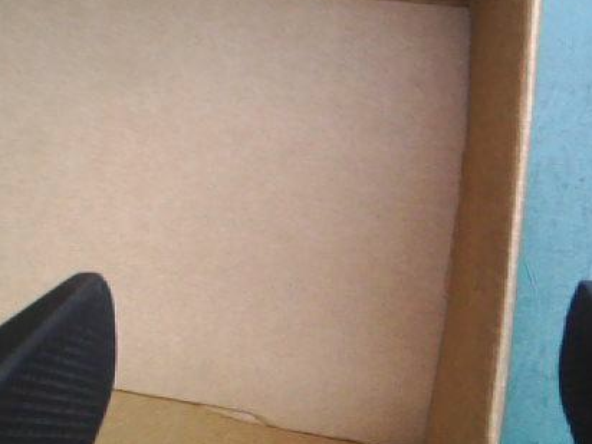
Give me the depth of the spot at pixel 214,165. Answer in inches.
11.8 inches
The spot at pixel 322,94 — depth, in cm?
29.0 centimetres
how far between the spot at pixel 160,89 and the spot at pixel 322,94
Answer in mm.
70 millimetres
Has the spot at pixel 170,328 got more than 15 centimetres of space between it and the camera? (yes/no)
yes
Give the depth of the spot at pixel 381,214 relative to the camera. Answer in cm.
29.2 centimetres
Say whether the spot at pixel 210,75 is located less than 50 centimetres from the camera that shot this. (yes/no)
yes
